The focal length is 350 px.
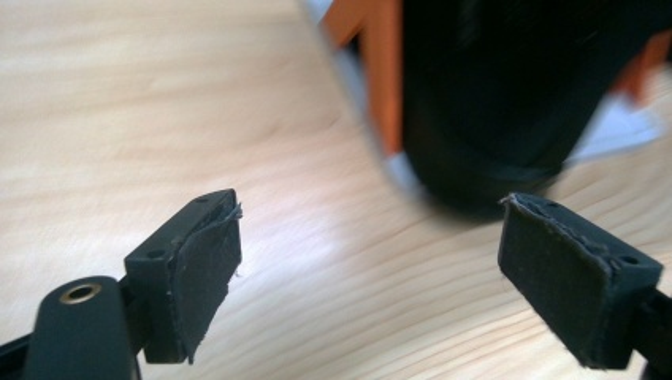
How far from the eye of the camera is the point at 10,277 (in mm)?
158

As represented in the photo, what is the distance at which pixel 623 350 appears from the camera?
65 millimetres

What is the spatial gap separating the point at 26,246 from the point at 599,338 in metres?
0.229

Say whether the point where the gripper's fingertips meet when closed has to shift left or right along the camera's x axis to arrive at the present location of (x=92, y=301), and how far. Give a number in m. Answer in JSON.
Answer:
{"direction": "left", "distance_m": 0.051}

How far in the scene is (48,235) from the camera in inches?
6.99

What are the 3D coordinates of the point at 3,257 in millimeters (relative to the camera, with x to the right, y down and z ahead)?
(-157, 32, 162)

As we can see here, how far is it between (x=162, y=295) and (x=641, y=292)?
8.8cm

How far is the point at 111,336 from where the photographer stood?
51mm

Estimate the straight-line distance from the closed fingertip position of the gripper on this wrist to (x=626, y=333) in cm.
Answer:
7.0

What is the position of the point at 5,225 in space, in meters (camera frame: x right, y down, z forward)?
(-0.165, 0.018, 0.170)

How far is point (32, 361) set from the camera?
1.84 inches

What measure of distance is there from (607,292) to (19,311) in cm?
21.3

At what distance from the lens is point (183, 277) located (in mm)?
68

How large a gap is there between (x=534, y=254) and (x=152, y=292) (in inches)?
3.33

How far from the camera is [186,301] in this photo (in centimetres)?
6.9

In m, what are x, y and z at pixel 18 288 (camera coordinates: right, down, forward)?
(-0.145, 0.045, 0.156)

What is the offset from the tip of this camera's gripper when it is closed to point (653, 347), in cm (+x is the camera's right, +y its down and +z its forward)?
(4.6, 2.0, -5.4)

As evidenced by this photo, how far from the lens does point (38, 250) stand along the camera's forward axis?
0.560 feet

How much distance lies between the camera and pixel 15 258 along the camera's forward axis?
163 millimetres
